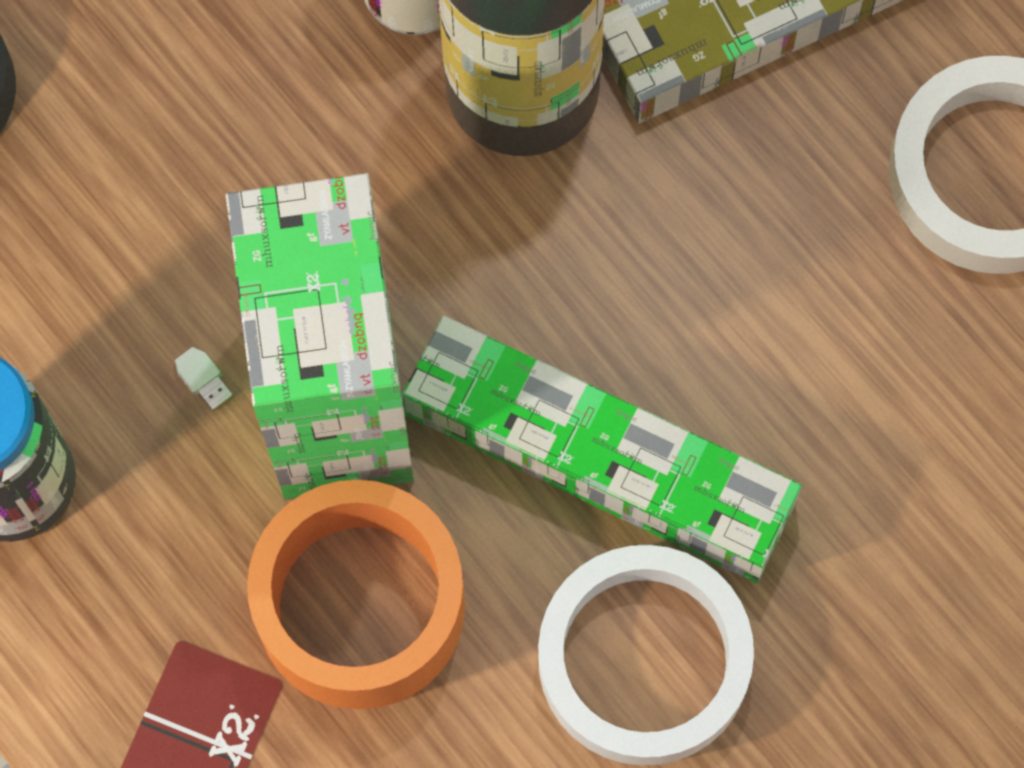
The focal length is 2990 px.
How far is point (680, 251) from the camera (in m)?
1.444
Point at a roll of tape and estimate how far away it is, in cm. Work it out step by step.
Pixel: (672, 574)
Endpoints: (539, 655), (753, 655)
Apparent span = 753 − 539 = 214 px
Real span ≈ 9.8 cm
Depth = focal length × real span ÷ apparent span = 2990 × 9.8 ÷ 214 = 136.9 cm
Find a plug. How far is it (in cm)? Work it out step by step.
Pixel: (203, 378)
Endpoints: (184, 354), (223, 404)
Apparent span = √((223 − 184)² + (404 − 354)²) = 63 px
Real span ≈ 3.1 cm
Depth = focal length × real span ÷ apparent span = 2990 × 3.1 ÷ 63 = 147.1 cm
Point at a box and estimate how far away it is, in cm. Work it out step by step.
Pixel: (600, 449)
Endpoints: (419, 362), (780, 534)
Apparent span = √((780 − 419)² + (534 − 362)²) = 400 px
Real span ≈ 18.5 cm
Depth = focal length × real span ÷ apparent span = 2990 × 18.5 ÷ 400 = 138.3 cm
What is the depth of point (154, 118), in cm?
146.5
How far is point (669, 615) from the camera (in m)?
1.394
